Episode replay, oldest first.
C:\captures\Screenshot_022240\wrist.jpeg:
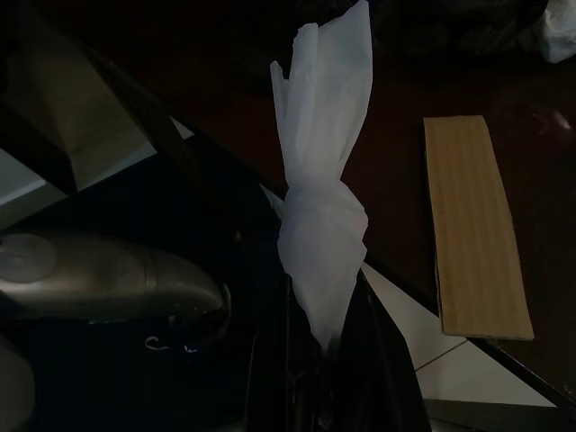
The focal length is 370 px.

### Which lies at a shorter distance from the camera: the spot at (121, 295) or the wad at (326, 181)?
The wad at (326, 181).

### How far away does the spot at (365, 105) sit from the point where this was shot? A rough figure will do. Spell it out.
Ten centimetres.

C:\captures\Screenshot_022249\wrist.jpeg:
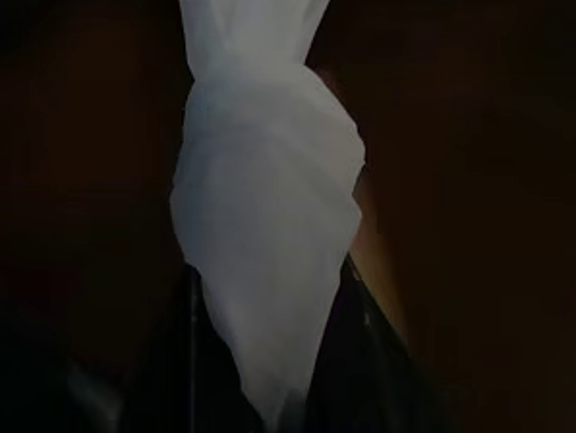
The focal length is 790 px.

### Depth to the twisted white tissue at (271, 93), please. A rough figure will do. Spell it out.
Nine centimetres.

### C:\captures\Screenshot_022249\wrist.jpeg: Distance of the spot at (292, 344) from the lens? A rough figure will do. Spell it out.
Eight centimetres.

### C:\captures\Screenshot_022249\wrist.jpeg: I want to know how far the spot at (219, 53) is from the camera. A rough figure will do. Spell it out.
Nine centimetres.

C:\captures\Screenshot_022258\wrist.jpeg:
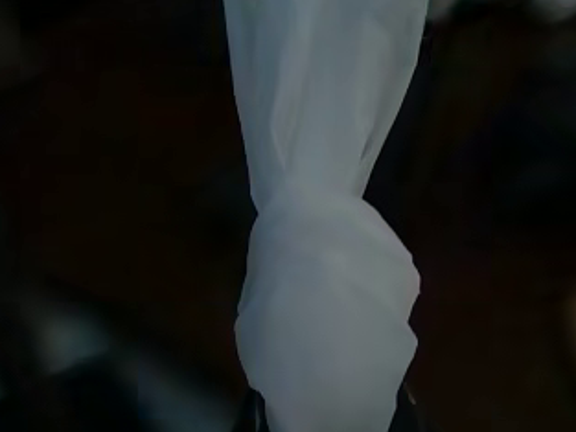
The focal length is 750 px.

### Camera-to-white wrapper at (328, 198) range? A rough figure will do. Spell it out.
Nine centimetres.

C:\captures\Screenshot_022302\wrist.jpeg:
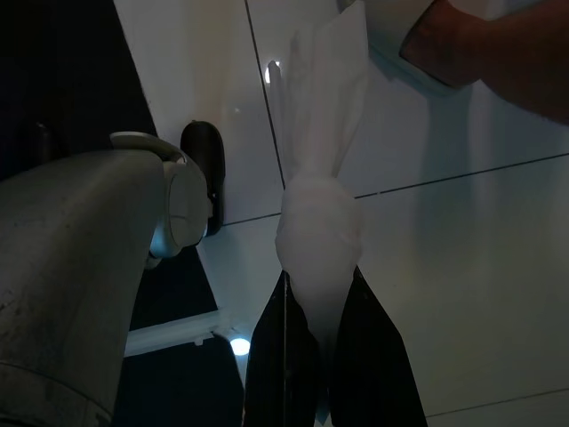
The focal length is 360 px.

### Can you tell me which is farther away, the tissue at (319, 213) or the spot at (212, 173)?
The spot at (212, 173).

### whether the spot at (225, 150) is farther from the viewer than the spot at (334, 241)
Yes.

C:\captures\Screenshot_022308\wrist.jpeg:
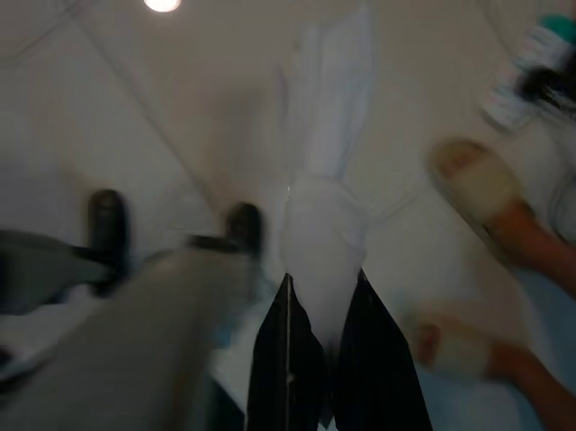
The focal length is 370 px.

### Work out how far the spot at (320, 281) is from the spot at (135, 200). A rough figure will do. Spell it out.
Sixty-seven centimetres.

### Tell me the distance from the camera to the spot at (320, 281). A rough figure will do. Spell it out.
Eight centimetres.

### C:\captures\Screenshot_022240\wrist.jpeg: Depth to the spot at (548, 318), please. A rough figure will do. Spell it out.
Nineteen centimetres.

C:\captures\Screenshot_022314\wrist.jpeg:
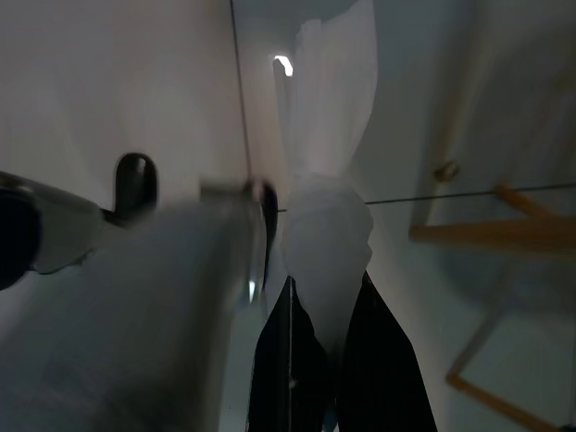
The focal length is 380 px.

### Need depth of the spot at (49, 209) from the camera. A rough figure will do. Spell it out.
Thirty-eight centimetres.

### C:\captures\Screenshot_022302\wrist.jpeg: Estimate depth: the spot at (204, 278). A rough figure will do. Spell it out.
Sixty-nine centimetres.

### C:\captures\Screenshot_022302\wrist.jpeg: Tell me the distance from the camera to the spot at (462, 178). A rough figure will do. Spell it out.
Sixty-five centimetres.

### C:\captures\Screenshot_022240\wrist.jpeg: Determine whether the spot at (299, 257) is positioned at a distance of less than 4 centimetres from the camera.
No.

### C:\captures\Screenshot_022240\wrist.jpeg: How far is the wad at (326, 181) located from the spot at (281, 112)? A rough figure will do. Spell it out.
Three centimetres.

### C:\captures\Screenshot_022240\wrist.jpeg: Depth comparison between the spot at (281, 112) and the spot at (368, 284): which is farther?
The spot at (281, 112).

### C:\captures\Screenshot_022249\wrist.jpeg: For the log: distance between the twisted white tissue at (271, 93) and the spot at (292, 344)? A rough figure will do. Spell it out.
Three centimetres.

